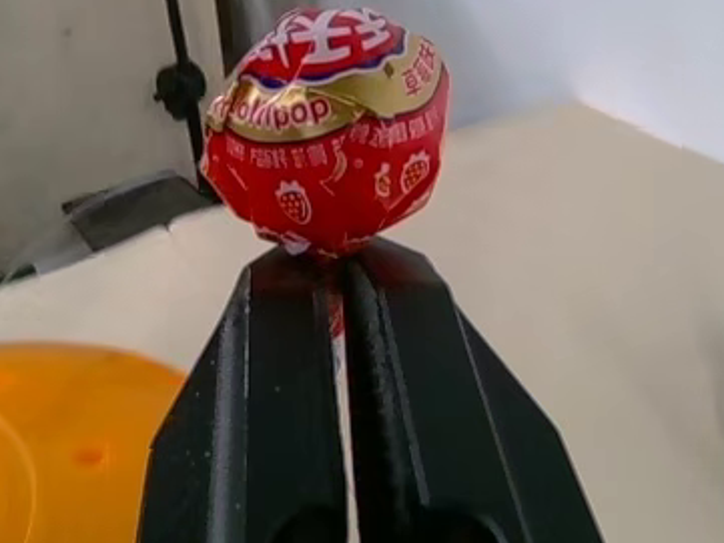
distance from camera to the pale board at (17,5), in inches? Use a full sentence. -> In camera coordinates, the pale board at (17,5) has a depth of 34.1 in.
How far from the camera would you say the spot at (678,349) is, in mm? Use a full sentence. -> Measured from the camera, the spot at (678,349) is 447 mm away.
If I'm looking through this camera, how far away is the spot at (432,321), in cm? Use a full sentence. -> The spot at (432,321) is at a depth of 7.7 cm.
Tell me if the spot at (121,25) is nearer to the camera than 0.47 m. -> No.
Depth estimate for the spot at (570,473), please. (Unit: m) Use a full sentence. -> From where the picture was taken, the spot at (570,473) is about 0.067 m away.
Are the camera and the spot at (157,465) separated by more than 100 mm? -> No.
